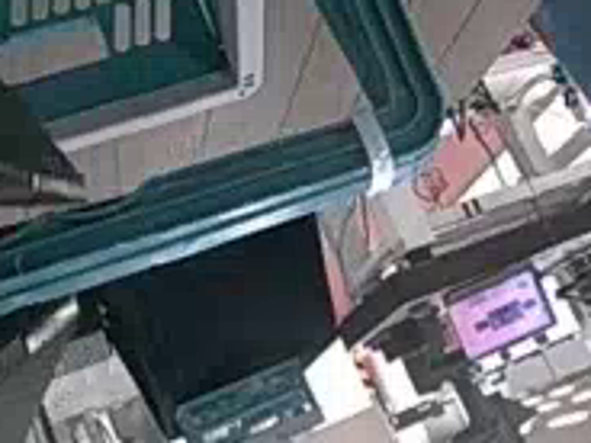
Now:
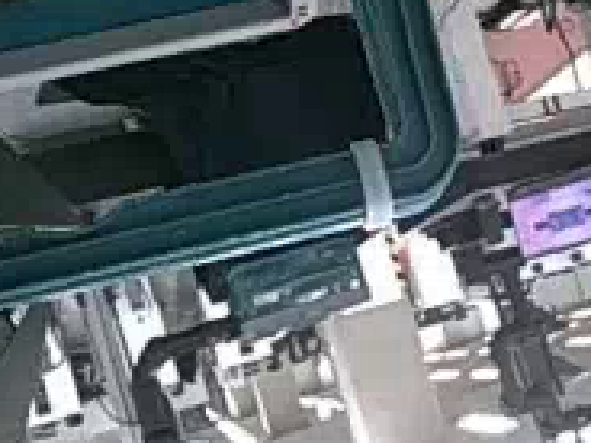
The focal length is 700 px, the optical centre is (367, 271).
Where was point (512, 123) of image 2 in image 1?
[436, 230]
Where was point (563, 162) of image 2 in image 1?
[496, 258]
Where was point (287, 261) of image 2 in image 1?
[235, 393]
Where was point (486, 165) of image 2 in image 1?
[417, 274]
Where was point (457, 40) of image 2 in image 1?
hidden
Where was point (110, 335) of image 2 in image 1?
out of view
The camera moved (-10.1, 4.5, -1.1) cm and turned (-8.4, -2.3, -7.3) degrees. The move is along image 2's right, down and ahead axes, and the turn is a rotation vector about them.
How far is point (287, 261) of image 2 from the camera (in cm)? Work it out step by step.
Match in image 1: (235, 393)
Lens distortion: small
With the camera's turn undone = (235, 393) rotated by (8.4, 2.3, 7.3) degrees = (258, 273)
Disparity in x = 258 - 287 = -29 px
Pixels from centre = 258 - 367 = -109 px
Depth = (focal length * move right - pixels from centre * move ahead) / disparity = (700 * (-10.1) - (-109) * (-1.1)) / (-29) = (-7070 - 119.9) / (-29) = -7189.9 / (-29) = 247.9 cm
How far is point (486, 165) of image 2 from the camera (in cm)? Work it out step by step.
Match in image 1: (417, 274)
Lens distortion: small
With the camera's turn undone = (417, 274) rotated by (8.4, 2.3, 7.3) degrees = (452, 179)
Disparity in x = 452 - 486 = -34 px
Pixels from centre = 452 - 367 = 85 px
Depth = (focal length * move right - pixels from centre * move ahead) / disparity = (700 * (-10.1) - 85 * (-1.1)) / (-34) = (-7070 - (-93.5)) / (-34) = -6976.5 / (-34) = 205.2 cm
